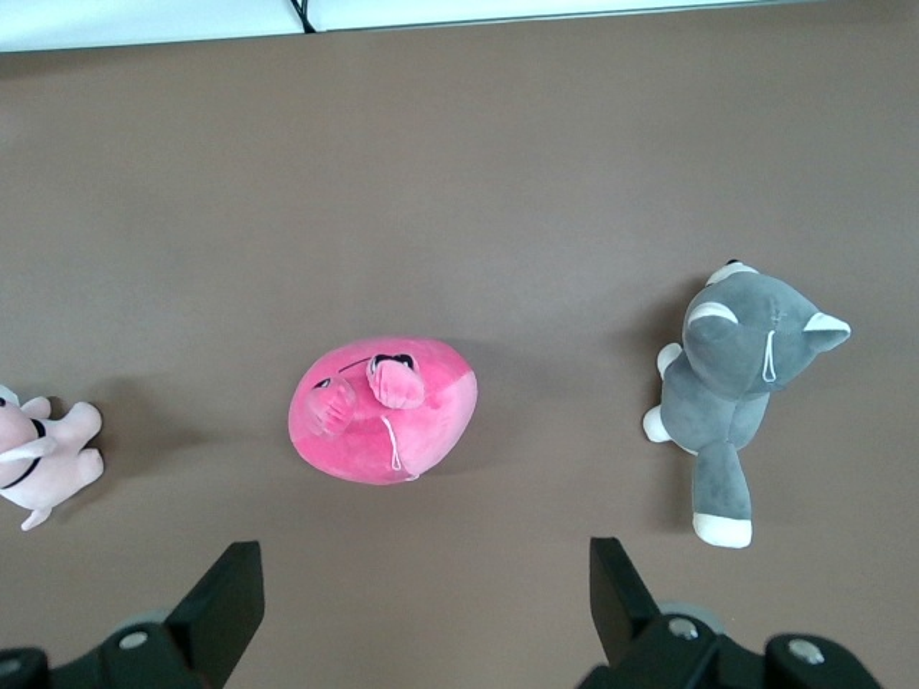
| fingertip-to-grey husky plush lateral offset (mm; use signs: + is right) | 266 |
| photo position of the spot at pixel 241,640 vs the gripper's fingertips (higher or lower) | lower |
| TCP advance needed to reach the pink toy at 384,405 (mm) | 322 |
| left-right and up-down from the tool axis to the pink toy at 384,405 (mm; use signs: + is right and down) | (-55, 29) |
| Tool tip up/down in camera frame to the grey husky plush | up |
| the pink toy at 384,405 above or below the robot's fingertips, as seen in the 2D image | above |
